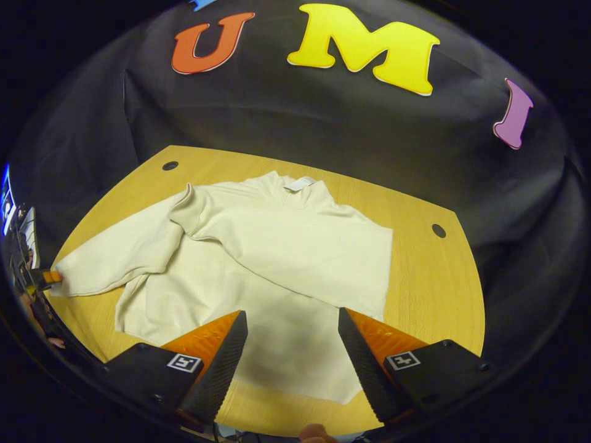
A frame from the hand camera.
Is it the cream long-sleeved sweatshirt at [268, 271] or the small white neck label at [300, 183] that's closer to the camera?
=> The cream long-sleeved sweatshirt.
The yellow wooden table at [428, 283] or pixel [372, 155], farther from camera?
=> Pixel [372, 155].
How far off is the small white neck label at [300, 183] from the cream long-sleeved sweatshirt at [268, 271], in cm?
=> 29.0cm.
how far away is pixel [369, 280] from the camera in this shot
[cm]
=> 32.4cm.
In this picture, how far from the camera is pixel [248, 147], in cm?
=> 59.5cm.
